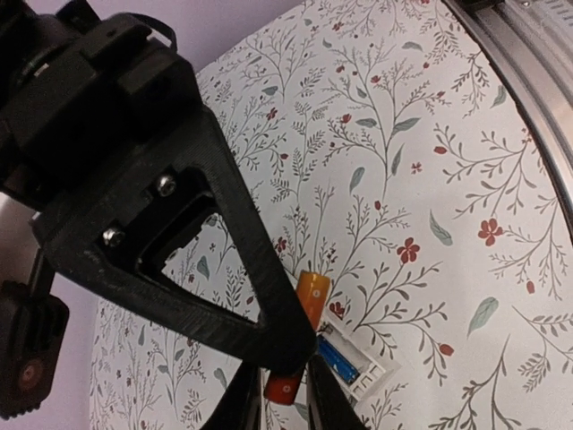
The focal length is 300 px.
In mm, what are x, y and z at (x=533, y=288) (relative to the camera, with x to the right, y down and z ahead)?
(161, 50, 148)

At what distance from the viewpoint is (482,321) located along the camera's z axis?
0.533ft

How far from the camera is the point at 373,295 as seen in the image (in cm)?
21.8

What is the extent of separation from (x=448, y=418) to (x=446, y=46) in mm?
328

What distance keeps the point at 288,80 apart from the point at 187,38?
0.34m

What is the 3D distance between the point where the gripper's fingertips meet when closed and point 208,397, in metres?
0.24

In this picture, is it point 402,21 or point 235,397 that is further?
point 402,21

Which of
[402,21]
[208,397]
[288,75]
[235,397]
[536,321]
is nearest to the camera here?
[235,397]

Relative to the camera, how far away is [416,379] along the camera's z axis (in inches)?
6.83

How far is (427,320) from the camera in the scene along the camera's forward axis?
18.6 centimetres

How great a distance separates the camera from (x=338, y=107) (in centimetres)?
31.2

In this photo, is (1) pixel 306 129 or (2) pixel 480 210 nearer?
(2) pixel 480 210

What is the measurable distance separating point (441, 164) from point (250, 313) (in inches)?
8.56

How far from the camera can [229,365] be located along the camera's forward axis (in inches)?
10.74

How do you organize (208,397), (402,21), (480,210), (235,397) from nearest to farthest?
1. (235,397)
2. (480,210)
3. (208,397)
4. (402,21)

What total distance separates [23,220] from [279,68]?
0.40m

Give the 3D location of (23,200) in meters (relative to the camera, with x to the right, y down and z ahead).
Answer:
(-0.074, -0.003, 0.066)

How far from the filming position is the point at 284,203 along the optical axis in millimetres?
308

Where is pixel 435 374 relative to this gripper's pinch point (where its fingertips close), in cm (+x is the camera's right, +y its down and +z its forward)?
(10.1, 5.7, 7.5)

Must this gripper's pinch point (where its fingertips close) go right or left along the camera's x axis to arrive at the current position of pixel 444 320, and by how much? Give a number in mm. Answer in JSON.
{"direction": "right", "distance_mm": 109}

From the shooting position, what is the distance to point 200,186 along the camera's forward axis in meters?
0.09

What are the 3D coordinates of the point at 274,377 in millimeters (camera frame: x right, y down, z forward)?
(-3, 50, 83)

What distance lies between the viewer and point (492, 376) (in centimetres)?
14.3

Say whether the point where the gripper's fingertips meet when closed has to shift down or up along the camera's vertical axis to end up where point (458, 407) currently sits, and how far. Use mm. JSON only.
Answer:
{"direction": "down", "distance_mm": 75}

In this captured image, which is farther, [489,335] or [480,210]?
[480,210]

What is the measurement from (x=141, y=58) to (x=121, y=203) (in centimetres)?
3.9

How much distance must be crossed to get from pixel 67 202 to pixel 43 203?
0.039ft
